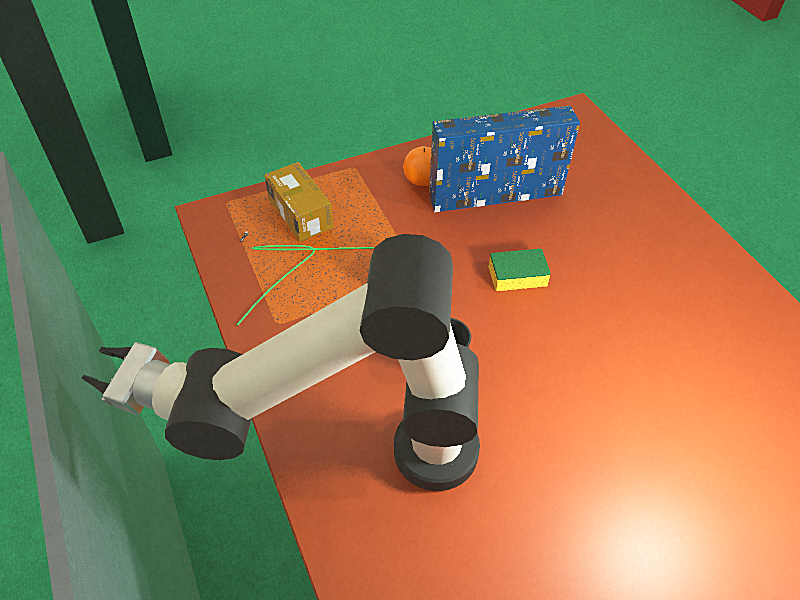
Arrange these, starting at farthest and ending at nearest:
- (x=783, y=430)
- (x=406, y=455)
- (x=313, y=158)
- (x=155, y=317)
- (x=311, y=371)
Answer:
(x=313, y=158), (x=155, y=317), (x=783, y=430), (x=406, y=455), (x=311, y=371)

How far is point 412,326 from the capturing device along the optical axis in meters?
0.785

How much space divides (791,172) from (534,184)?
6.623 ft

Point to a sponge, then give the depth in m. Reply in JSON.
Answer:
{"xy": [519, 269], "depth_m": 1.311}

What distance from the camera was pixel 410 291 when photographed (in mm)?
774

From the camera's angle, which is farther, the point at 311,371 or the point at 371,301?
the point at 311,371

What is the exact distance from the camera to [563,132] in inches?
53.61

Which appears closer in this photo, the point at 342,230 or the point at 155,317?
the point at 342,230

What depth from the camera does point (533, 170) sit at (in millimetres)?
1422

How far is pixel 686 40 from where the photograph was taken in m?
3.570

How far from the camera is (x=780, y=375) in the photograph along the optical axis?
1214 millimetres

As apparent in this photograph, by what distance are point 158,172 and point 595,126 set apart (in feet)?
6.243

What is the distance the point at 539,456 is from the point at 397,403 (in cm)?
23.9

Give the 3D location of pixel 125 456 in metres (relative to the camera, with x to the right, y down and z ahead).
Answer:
(-0.547, 0.312, 1.433)

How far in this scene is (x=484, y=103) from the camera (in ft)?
10.567

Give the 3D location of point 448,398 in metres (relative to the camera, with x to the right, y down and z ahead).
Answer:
(0.062, 0.127, 0.925)

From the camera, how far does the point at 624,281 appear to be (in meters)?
1.345

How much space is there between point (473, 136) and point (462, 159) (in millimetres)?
54
